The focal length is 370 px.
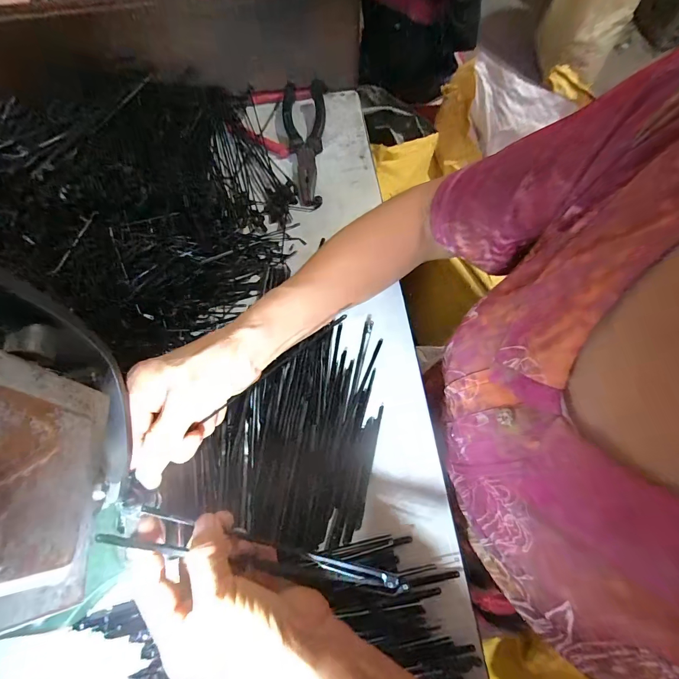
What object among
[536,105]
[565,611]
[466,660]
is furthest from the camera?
[536,105]

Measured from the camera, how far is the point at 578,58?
1.485 meters

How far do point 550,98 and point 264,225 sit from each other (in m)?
0.645

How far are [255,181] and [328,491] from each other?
1.161ft

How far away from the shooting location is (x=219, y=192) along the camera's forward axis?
41.5 cm

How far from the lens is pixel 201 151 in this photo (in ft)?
1.468

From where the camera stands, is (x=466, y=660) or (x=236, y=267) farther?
(x=236, y=267)

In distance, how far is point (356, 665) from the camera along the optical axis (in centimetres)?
18.8

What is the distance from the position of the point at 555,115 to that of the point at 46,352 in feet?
2.831

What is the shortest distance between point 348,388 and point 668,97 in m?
0.274

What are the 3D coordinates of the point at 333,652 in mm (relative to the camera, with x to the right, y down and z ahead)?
(-3, 159, 187)

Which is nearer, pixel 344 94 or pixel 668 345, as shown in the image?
pixel 668 345

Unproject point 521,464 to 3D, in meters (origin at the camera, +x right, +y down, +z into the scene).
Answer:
(0.114, 0.078, 0.229)

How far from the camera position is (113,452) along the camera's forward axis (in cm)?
23.2

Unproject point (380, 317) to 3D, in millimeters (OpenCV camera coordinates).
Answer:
(40, -21, 364)

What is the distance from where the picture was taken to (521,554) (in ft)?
0.731

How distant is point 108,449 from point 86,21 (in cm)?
48.0

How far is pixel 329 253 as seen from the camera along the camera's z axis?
0.977 feet

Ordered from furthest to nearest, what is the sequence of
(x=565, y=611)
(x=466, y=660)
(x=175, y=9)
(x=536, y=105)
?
(x=536, y=105) > (x=175, y=9) > (x=466, y=660) > (x=565, y=611)

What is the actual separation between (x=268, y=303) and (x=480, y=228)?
0.573ft

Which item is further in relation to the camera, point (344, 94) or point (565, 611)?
point (344, 94)

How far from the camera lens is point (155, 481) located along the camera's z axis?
0.820ft

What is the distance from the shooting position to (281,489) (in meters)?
0.301
